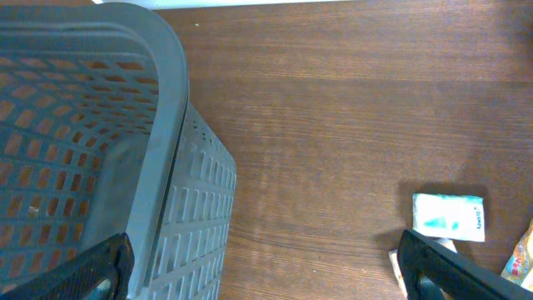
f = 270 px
The gripper's remaining advance to be level with the grey basket near <117, 163> is 31 centimeters.
The side-to-side move that centers the gripper on the grey basket near <117, 163> is 24 centimeters to the left.
